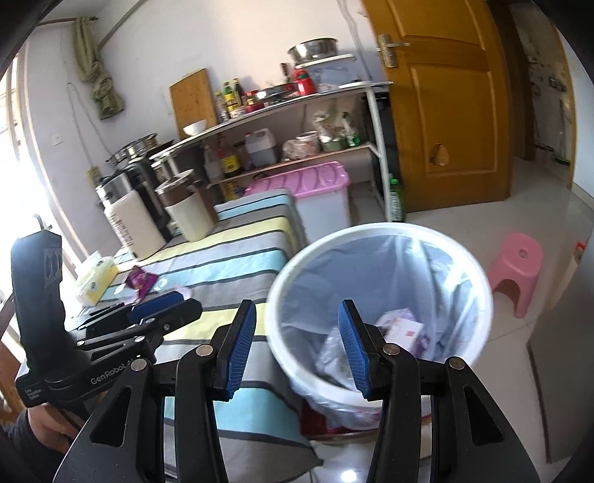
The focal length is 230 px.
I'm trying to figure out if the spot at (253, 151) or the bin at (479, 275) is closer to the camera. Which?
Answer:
bin at (479, 275)
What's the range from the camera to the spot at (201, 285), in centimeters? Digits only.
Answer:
32.4
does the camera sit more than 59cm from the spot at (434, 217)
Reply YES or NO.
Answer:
YES.
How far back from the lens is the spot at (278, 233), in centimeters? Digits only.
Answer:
38.2
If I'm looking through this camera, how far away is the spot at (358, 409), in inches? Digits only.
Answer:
5.4
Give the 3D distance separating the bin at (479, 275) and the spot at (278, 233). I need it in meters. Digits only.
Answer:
0.304
